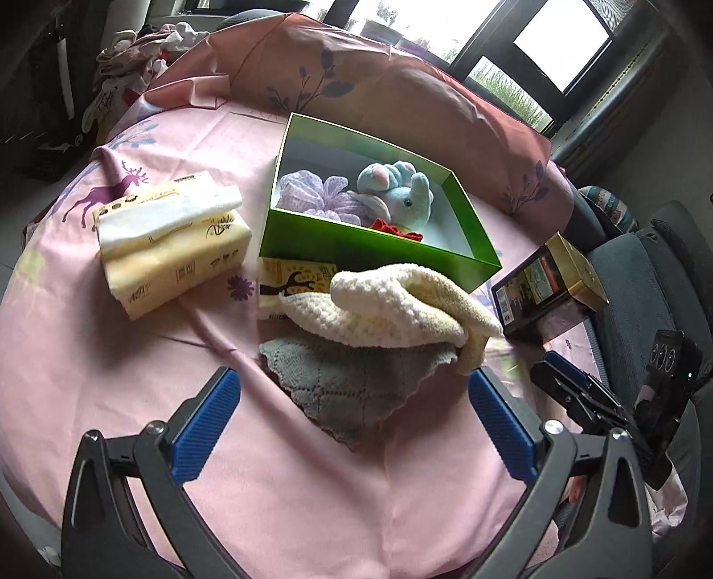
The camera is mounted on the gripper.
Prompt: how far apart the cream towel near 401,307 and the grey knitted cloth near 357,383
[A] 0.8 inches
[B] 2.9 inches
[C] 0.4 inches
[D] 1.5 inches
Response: [B] 2.9 inches

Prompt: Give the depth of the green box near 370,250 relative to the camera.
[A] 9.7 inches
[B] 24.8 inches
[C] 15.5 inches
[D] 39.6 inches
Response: [A] 9.7 inches

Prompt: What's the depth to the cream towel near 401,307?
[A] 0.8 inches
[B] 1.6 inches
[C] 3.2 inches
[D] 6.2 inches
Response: [D] 6.2 inches

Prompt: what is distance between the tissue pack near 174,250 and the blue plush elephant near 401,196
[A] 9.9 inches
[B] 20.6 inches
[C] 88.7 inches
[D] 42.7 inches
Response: [A] 9.9 inches

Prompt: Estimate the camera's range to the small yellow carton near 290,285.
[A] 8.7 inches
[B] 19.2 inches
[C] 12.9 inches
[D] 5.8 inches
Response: [A] 8.7 inches

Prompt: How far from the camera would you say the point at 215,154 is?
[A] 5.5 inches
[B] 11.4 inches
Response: [B] 11.4 inches

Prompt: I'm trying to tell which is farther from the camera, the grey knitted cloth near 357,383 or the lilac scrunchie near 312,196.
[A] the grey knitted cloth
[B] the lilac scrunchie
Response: [B] the lilac scrunchie

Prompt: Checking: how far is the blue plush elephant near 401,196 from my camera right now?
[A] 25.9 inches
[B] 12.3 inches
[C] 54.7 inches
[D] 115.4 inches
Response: [B] 12.3 inches

